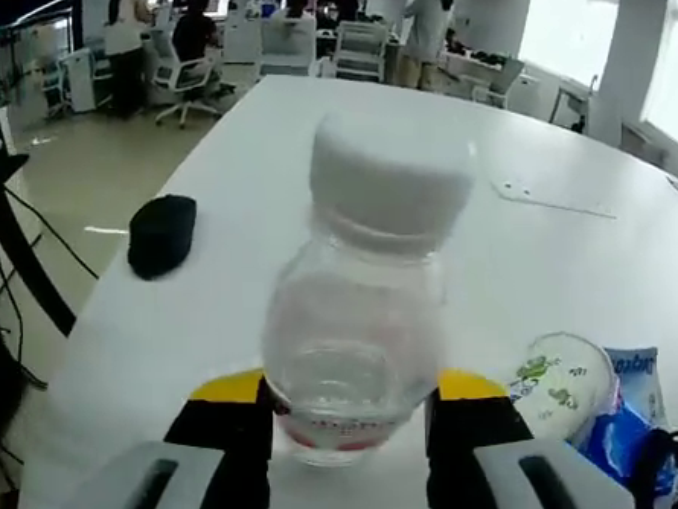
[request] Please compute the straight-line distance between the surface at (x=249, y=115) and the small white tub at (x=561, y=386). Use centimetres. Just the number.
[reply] 60.3
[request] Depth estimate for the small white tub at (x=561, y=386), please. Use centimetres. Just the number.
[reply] 13.7
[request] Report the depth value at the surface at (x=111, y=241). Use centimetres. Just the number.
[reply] 131.3
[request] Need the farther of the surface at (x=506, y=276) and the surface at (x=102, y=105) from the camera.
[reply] surface at (x=102, y=105)
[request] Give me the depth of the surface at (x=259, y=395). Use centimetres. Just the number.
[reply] 9.4
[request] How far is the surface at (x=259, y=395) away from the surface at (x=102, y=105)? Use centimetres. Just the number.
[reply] 386.4
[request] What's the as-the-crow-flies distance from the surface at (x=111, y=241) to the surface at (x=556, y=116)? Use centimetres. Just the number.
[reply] 389.9
